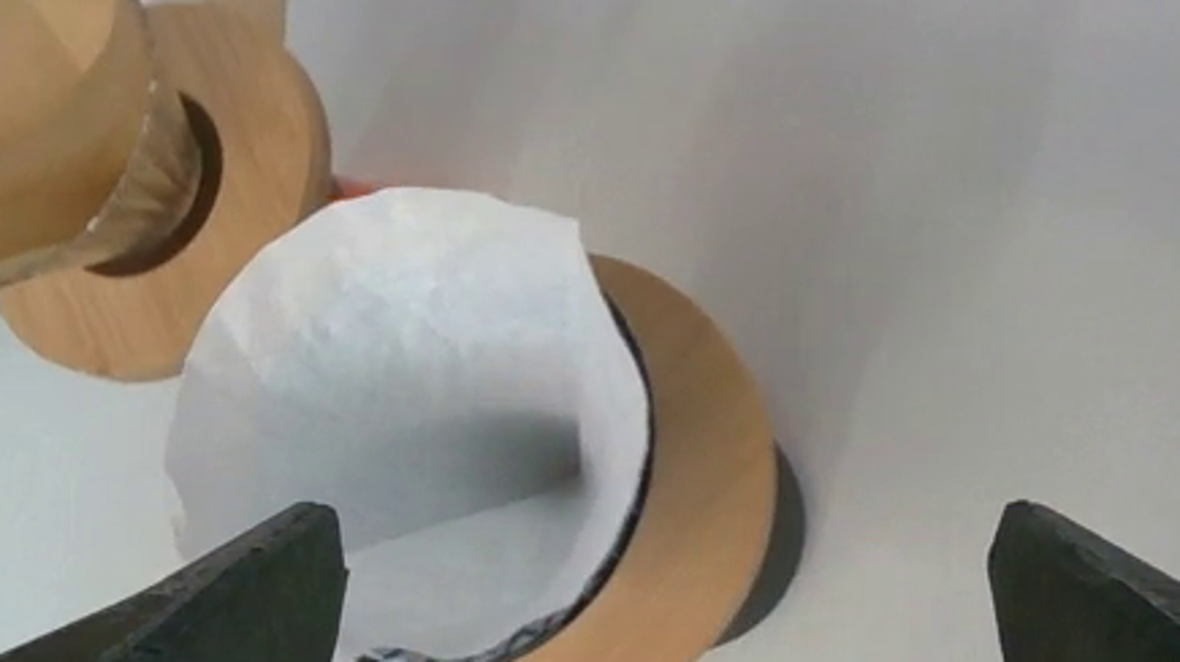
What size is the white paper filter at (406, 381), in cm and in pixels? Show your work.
Real size ≈ 9.2 cm
Endpoints: (406, 191), (406, 647)
Size in pixels = 647 − 191 = 456 px
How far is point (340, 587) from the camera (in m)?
0.147
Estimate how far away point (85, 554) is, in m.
0.500
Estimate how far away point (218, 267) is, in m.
0.337
